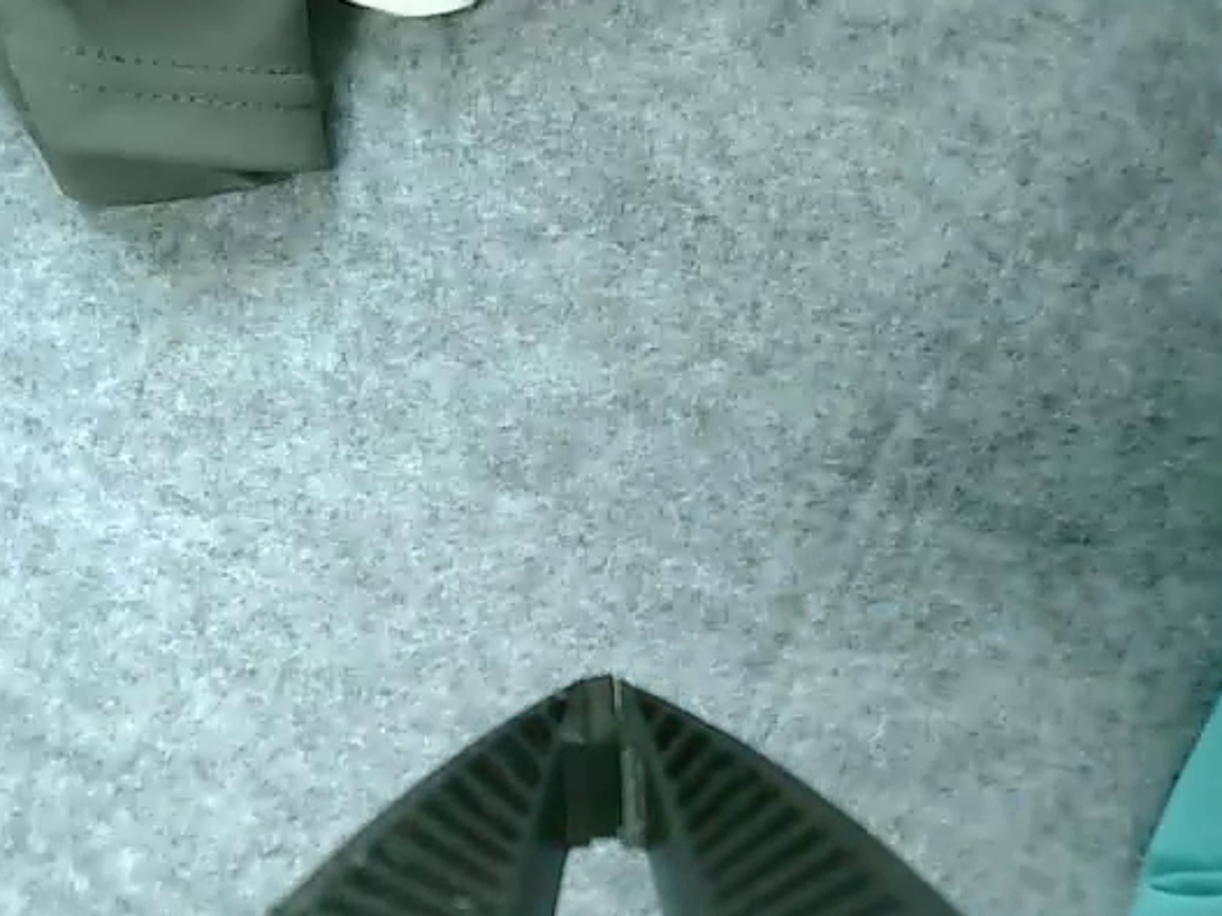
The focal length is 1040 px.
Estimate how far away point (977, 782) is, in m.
0.213
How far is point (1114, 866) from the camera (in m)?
0.213
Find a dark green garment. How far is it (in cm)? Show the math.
Pixel: (161, 80)
Opposite edges: (1, 89), (321, 89)
Size in pixels = 321 − 1 = 320 px
Real size ≈ 5.6 cm
Depth = focal length × real size ÷ size in pixels = 1040 × 5.6 ÷ 320 = 18.2 cm
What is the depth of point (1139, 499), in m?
0.205
